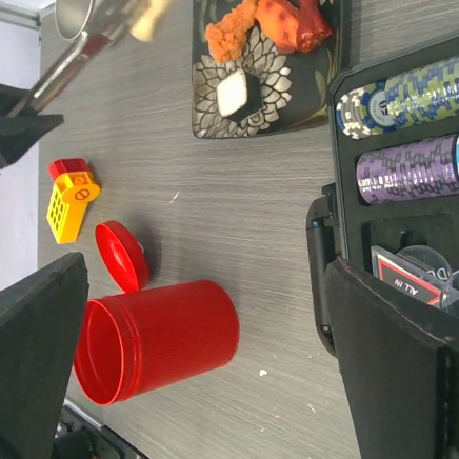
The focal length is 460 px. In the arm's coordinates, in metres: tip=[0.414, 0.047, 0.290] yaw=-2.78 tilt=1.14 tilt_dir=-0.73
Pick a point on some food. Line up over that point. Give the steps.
Food: at (226, 33)
Going straight down, the gripper lands at: (447, 251)
Gap right in the picture ≈ -0.207 m
Gap up in the picture ≈ 0.222 m
Picture right, in the arm's axes = (cos(yaw), sin(yaw)) = (cos(-2.78), sin(-2.78)) = (-0.935, -0.354)
Picture up, in the arm's axes = (-sin(yaw), cos(yaw)) = (0.354, -0.935)
Move = gap right * picture right + gap up * picture up = -0.207 * (-0.935, -0.354) + 0.222 * (0.354, -0.935) = (0.272, -0.134) m
Target = tip + move = (0.414, 0.047) + (0.272, -0.134) = (0.686, -0.087) m
Length of the move = sqrt(0.272^2 + (-0.134)^2) = 0.303 m
Lined up already (within 0.02 m)? 0.303 >= 0.02, so no
